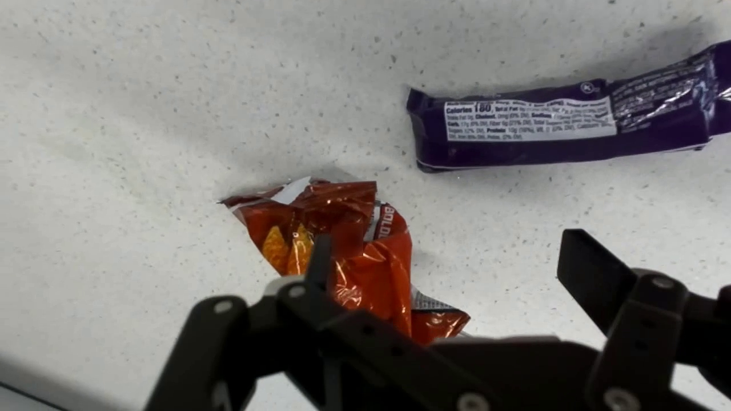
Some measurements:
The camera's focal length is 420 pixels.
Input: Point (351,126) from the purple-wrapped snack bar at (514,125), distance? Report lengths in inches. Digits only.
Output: 3.4
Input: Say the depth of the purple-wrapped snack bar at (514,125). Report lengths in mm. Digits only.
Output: 193
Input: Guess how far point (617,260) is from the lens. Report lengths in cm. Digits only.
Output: 13.0
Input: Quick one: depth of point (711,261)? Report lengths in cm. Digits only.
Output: 22.5
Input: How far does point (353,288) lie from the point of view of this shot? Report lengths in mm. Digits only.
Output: 217
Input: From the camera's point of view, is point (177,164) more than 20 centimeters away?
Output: Yes
